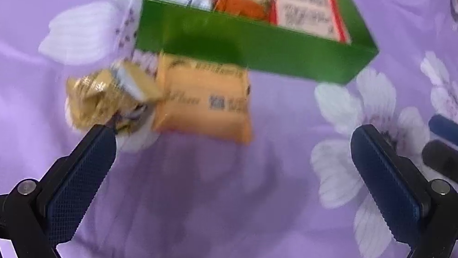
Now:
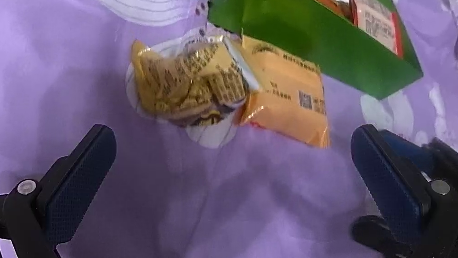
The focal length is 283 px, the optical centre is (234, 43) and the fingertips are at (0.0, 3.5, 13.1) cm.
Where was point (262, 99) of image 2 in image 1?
[167, 108]
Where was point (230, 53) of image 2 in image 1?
[117, 76]
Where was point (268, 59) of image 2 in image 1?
[178, 72]
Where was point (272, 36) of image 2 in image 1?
[194, 50]
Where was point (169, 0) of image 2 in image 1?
[98, 40]
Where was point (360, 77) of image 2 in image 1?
[312, 67]
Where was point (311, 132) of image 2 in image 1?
[228, 130]
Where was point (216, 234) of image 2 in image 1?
[152, 227]
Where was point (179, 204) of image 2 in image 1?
[112, 203]
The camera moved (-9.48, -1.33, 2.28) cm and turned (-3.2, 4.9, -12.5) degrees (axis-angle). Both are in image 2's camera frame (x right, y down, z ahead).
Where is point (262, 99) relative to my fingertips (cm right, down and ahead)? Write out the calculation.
Match in image 1: (167, 108)
Lens distortion: small
Corrected for the turn = (167, 108) rotated by (3.2, -4.9, 12.5) degrees = (131, 74)
Shift in x = 131 - 262 = -131 px
Pixels from centre = 131 - 234 = -103 px
Depth = (focal length * move right - pixels from centre * move ahead) / shift = (283 * (-9.48) - (-103) * 2.28) / (-131) = (-2682.84 - (-234.84)) / (-131) = -2448 / (-131) = 18.7 cm
Right of the camera = (x - centre x) * depth / focal length = (262 - 234) * 18.7 / 283 = 1.9 cm
Down from the camera = (y - centre y) * depth / focal length = (99 - 43) * 18.7 / 283 = 3.7 cm
From the fingertips = (right, down, depth) - fingertips = (1.9, 3.7, 18.7) - (0.0, 3.5, 13.1) = (1.9, 0.2, 5.6) cm
Would closing now pinch that exact spot? no
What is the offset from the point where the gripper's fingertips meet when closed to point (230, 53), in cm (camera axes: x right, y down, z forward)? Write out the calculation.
Match in image 1: (117, 76)
Lens distortion: small
Corrected for the turn = (117, 76) rotated by (3.2, -4.9, 12.5) degrees = (85, 31)
Shift in x = 85 - 230 = -145 px
Pixels from centre = 85 - 234 = -149 px
Depth = (focal length * move right - pixels from centre * move ahead) / shift = (283 * (-9.48) - (-149) * 2.28) / (-145) = (-2682.84 - (-339.72)) / (-145) = -2343.12 / (-145) = 16.2 cm
Right of the camera = (x - centre x) * depth / focal length = (230 - 234) * 16.2 / 283 = -0.2 cm
Down from the camera = (y - centre y) * depth / focal length = (53 - 43) * 16.2 / 283 = 0.6 cm
From the fingertips = (right, down, depth) - fingertips = (-0.2, 0.6, 16.2) - (0.0, 3.5, 13.1) = (-0.2, -2.9, 3.1) cm
Would closing now pinch that exact spot? no
